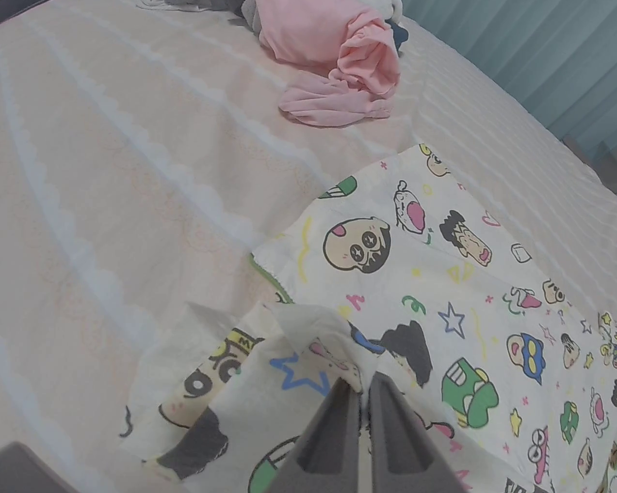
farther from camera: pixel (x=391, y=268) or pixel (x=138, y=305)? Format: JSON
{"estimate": "pixel (x=391, y=268)"}
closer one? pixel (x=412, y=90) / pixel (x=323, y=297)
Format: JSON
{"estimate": "pixel (x=323, y=297)"}
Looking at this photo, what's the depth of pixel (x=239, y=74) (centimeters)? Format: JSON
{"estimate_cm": 23.4}
